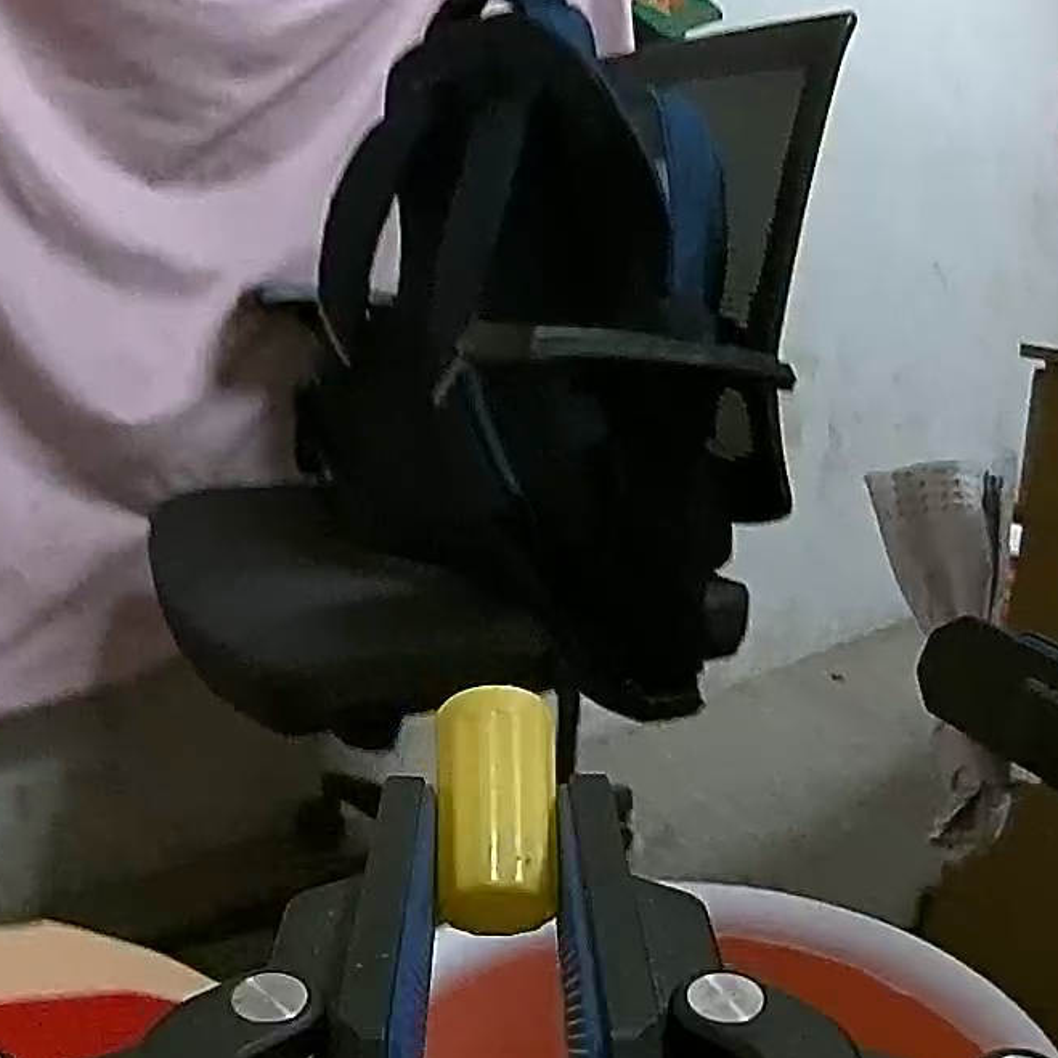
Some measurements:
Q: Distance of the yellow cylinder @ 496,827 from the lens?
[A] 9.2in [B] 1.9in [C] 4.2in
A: C
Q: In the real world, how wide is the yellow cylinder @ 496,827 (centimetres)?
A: 1.4cm.
